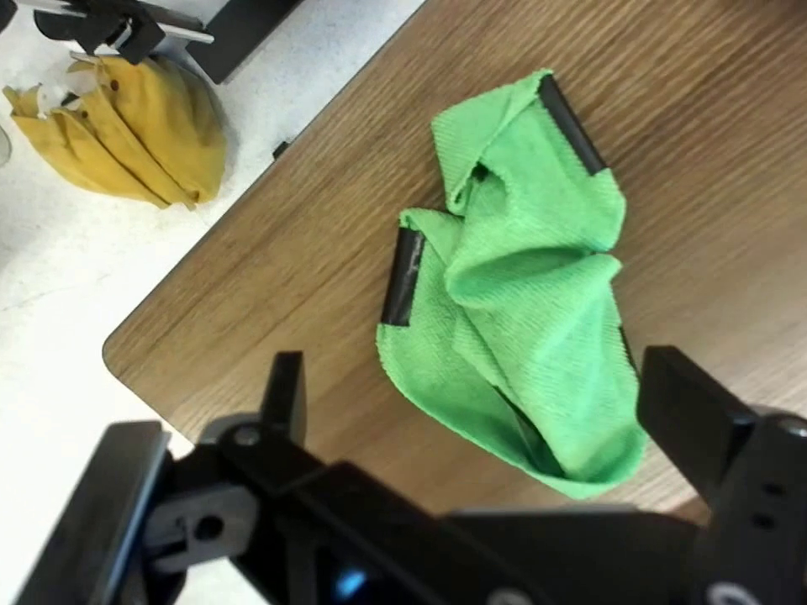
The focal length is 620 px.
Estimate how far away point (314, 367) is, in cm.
33.9
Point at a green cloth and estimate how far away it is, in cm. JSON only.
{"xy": [507, 355], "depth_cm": 28.6}
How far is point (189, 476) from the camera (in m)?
0.111
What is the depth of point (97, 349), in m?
1.170
